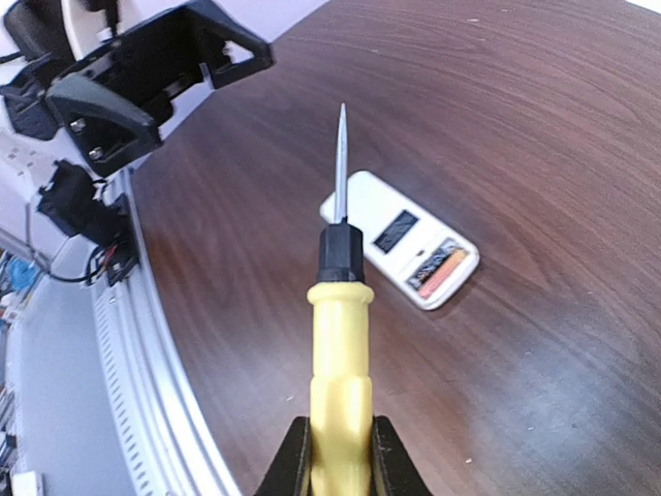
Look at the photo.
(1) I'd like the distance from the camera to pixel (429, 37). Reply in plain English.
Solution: Pixel (429, 37) appears at a camera distance of 38.6 cm.
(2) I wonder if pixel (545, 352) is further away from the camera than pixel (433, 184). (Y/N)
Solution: N.
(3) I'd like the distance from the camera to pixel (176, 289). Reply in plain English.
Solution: The camera sees pixel (176, 289) at a depth of 36.3 cm.
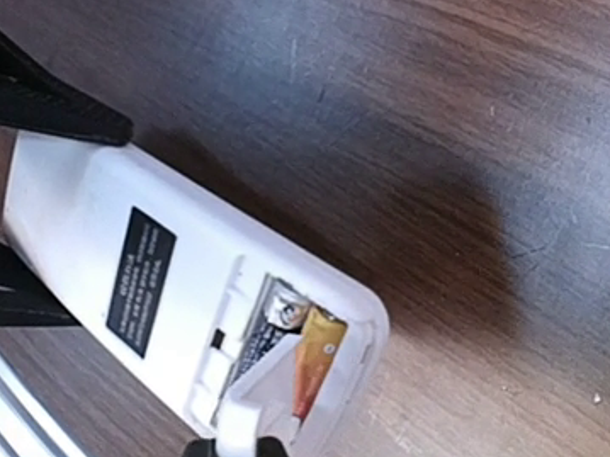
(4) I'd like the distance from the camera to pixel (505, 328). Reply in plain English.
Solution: Pixel (505, 328) appears at a camera distance of 17.9 cm.
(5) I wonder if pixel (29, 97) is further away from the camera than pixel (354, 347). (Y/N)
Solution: Y.
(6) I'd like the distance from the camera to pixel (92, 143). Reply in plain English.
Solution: The camera sees pixel (92, 143) at a depth of 14.7 cm.
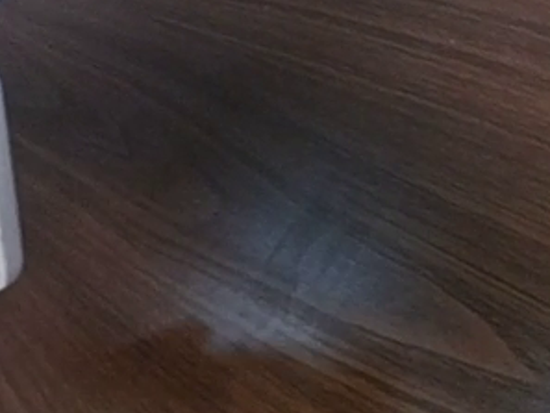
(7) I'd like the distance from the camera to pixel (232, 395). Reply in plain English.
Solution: Pixel (232, 395) appears at a camera distance of 27.4 cm.
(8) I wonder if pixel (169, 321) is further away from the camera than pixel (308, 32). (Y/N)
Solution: N.
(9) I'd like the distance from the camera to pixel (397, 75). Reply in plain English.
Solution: The camera sees pixel (397, 75) at a depth of 33.3 cm.
